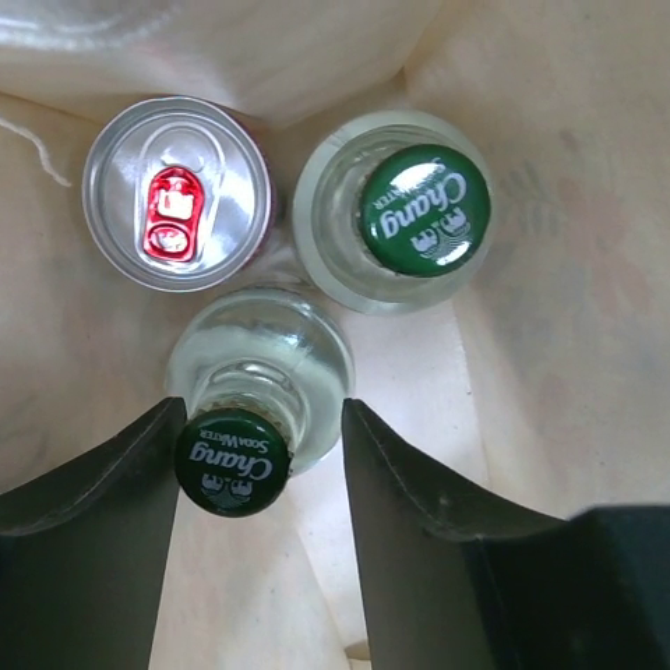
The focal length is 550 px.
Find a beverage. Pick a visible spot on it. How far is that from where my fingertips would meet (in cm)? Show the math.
Where the fingertips would meet: pixel (262, 410), depth ~ 14.9 cm
Beverage: pixel (395, 222), depth ~ 11.1 cm
Ahead = object depth - fingertip depth = 11.1 - 14.9 = -3.8 cm
Right of the fingertips ~ 2.9 cm
Down from the fingertips ~ -4.3 cm
Straight-line distance = sqrt(ahead**2 + right**2 + down**2) = sqrt((-3.8)**2 + 2.9**2 + (-4.3)**2) = 6.4 cm
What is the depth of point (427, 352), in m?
0.285
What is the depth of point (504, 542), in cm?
4.2
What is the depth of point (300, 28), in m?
0.077
